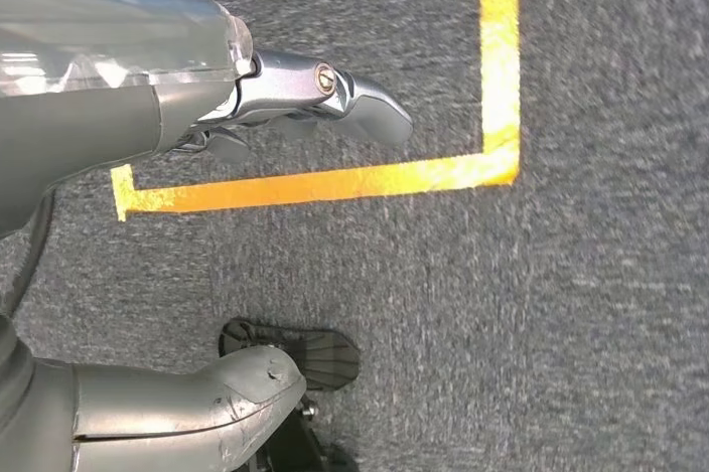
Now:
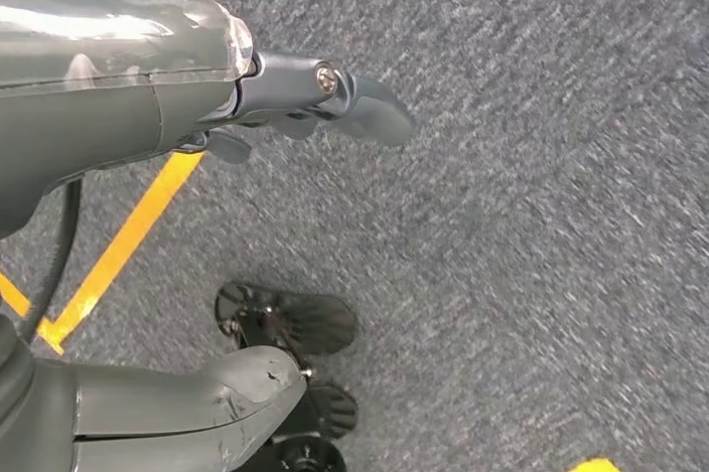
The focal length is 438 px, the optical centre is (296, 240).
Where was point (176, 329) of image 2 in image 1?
[180, 364]
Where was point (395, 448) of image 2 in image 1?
out of view
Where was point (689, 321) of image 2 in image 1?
out of view
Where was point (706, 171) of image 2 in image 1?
out of view
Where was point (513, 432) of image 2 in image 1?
out of view
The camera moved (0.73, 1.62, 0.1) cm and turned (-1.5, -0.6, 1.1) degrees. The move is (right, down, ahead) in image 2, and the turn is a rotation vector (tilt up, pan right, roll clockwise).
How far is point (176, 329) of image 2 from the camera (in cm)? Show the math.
In image 1: (180, 364)
Lens distortion: small
Without the rotation = (180, 364) rotated by (1.5, 0.6, -1.1) degrees = (188, 354)
Parallax in y = 354 - 329 = 25 px
Pixels from centre = 354 - 240 = 114 px
Depth = (focal length × move down - pixels from centre × move ahead) / parallax = (438 × 1.62 - 114 × 0.1) / 25 = (709.56 - 11.4) / 25 = 698.16 / 25 = 27.9 cm
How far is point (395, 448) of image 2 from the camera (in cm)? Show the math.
In image 1: out of view, so can't triangulate
Estimated depth ≈ 26.2 cm
